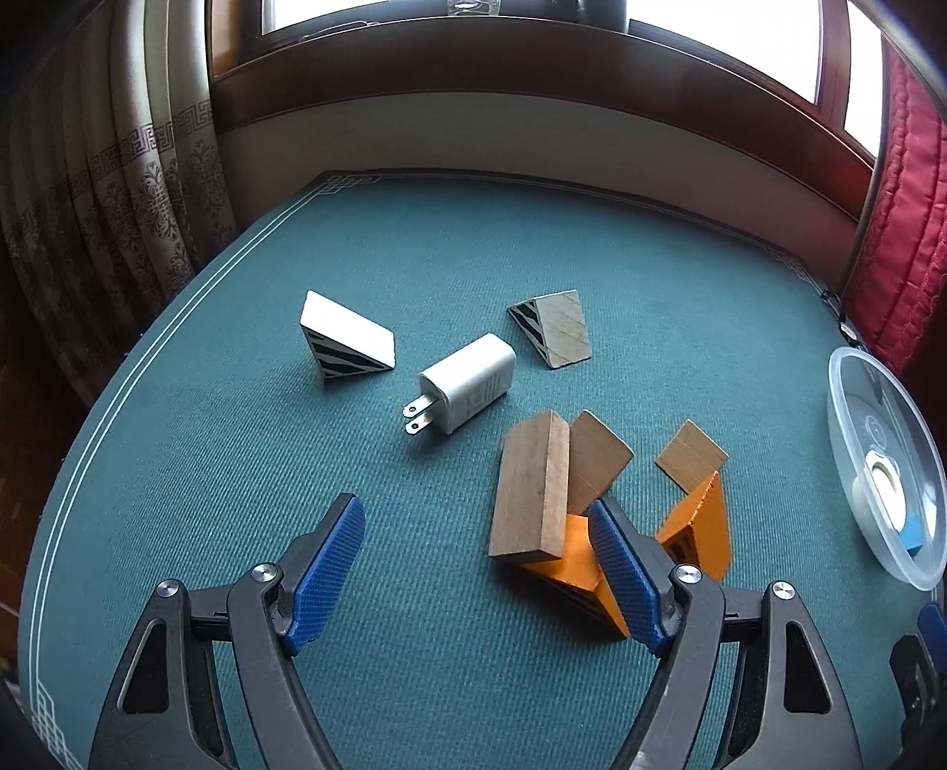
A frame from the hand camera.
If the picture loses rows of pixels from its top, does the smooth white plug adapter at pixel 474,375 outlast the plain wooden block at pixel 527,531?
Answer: no
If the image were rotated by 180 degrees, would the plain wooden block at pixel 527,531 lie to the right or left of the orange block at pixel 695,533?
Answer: right
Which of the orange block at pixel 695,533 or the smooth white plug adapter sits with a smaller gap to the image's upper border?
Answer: the smooth white plug adapter
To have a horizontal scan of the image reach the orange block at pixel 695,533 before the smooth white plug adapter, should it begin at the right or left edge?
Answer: right
